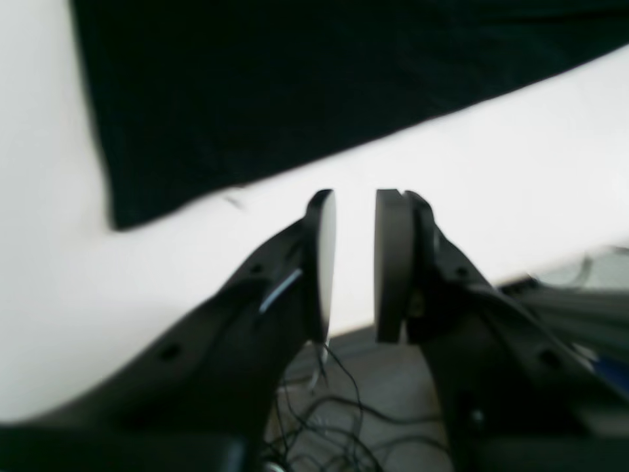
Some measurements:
What is the depth value of pixel (546, 261) (inches)? -> 7.5 inches
i need the depth for pixel (536, 170)
(in inches) -> 7.9 inches
Tell me the distance from the viewpoint to pixel (546, 219). (in inches) -> 7.7 inches
Which is closer to the camera if you compare pixel (465, 233) and pixel (21, 50)? -> pixel (465, 233)
I need to know: is pixel (356, 39) nearer the camera than pixel (40, 128) is? -> yes
